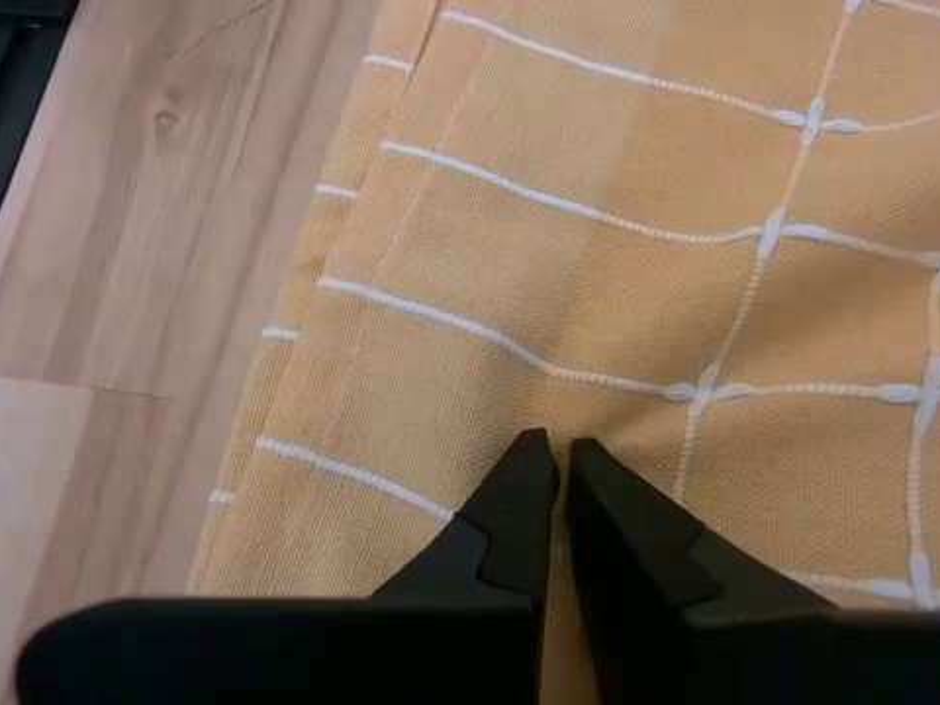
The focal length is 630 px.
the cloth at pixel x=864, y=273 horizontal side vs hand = right
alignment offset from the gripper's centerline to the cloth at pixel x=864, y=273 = 54 millimeters right; 31 millimeters up
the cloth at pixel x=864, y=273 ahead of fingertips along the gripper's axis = 13 millimeters
